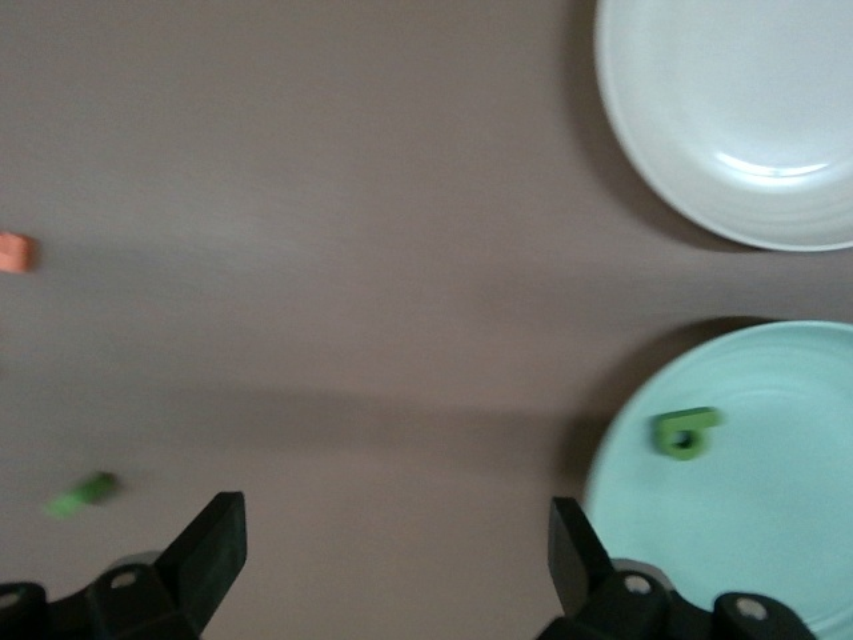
For the fingertips to be even with the blue plate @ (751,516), the arm must advance 0.105m.
I need to move sideways to line up with the blue plate, and the move is 0.181m to the right.
